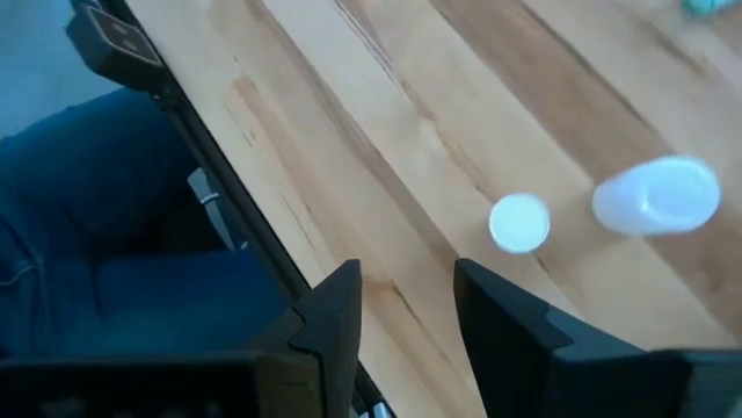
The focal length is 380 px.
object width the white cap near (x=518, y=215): 26 mm.
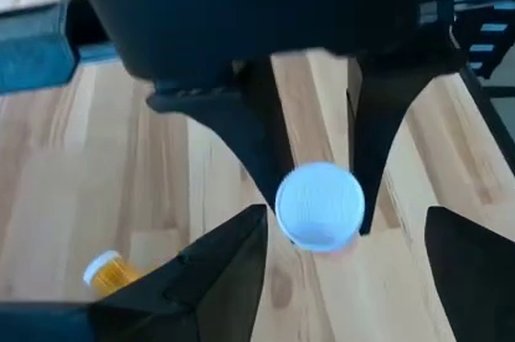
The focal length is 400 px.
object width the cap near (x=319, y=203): 26 mm.
